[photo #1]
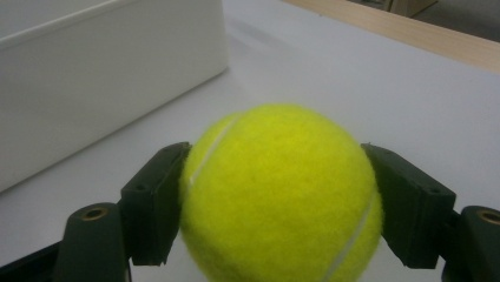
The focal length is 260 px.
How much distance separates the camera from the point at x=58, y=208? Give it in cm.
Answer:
about 17.8 centimetres
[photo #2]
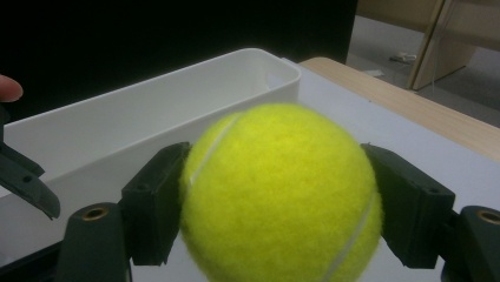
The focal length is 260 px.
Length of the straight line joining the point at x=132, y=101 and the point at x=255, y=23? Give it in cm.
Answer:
about 111.7 centimetres
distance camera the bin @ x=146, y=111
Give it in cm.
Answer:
about 26.7 centimetres
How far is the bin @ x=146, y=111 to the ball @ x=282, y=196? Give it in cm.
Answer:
about 24.4 centimetres
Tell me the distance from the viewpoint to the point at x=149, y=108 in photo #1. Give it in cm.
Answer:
about 22.6 centimetres
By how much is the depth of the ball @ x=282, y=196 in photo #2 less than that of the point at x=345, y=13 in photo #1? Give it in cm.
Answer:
31.6 centimetres
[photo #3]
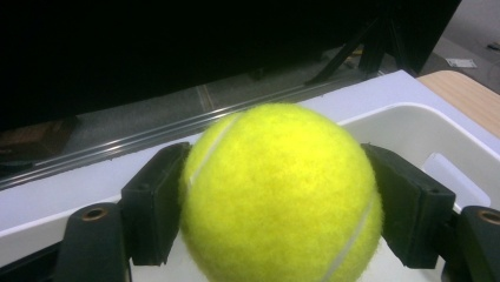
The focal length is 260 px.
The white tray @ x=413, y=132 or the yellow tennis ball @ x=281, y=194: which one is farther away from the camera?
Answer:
the white tray
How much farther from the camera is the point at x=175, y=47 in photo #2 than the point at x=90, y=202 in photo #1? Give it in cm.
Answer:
90.8 centimetres
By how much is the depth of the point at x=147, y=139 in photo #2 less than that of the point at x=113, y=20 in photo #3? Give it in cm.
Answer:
63.1 centimetres
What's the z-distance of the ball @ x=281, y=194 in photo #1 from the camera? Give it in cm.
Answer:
about 5.7 centimetres
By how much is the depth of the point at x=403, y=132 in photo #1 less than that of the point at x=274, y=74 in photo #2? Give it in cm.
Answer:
9.3 centimetres
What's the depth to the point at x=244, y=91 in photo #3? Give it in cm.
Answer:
about 139.4 centimetres
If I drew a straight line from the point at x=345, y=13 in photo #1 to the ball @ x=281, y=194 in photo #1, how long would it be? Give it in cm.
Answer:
about 39.6 centimetres
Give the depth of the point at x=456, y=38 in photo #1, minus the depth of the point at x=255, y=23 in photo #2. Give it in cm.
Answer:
-92.6 centimetres
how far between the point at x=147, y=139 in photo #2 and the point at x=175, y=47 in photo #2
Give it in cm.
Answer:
about 101.3 centimetres
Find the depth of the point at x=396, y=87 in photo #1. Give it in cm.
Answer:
about 22.5 centimetres
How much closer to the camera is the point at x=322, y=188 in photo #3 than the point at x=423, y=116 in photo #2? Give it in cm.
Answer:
30.4 centimetres
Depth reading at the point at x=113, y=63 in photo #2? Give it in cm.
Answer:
about 99.2 centimetres
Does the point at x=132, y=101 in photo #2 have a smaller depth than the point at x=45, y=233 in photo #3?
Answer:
no
